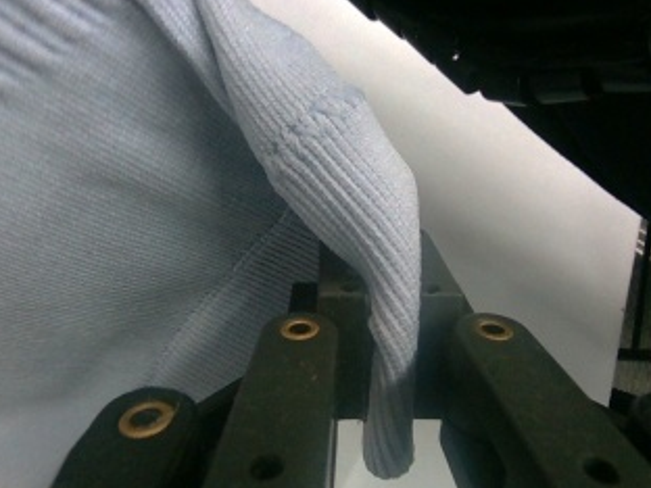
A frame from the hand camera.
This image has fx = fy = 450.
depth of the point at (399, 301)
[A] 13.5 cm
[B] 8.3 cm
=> [B] 8.3 cm
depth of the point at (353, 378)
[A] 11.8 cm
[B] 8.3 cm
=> [B] 8.3 cm
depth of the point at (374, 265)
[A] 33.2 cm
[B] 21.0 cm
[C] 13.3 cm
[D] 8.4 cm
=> [D] 8.4 cm
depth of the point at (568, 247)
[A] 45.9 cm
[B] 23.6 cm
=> [B] 23.6 cm
